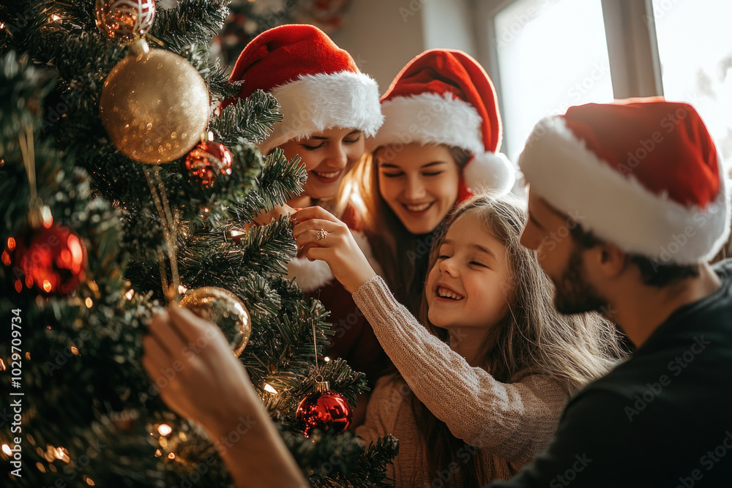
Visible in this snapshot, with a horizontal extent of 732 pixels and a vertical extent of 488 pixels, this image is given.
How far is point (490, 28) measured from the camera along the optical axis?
76.9 inches

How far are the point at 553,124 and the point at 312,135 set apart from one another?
0.57 meters

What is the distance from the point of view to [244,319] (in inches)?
24.4

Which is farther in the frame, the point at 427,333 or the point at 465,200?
the point at 465,200

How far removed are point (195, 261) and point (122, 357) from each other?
0.26 metres

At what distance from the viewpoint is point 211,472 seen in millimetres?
540

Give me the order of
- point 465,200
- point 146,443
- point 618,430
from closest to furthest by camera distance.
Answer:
point 146,443 < point 618,430 < point 465,200

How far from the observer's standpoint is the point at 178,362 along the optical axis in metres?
0.48

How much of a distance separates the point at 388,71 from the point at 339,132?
963mm

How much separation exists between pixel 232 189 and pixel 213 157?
38 mm

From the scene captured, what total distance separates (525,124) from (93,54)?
1549mm

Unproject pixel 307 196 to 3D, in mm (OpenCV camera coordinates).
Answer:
(-126, -103, 1269)

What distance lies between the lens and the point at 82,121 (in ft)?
1.98

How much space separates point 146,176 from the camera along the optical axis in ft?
2.14

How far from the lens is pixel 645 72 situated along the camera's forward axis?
57.4 inches

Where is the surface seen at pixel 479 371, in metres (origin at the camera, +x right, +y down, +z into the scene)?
(0.18, 0.20, 0.94)

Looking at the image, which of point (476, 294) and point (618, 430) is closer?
point (618, 430)

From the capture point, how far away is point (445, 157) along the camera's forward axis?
1.32 m

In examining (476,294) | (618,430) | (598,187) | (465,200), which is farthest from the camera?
(465,200)

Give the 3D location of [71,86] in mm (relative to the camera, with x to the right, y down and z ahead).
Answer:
(-311, -166, 619)

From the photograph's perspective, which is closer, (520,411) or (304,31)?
(520,411)

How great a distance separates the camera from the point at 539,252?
0.72 m

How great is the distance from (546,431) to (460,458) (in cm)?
19
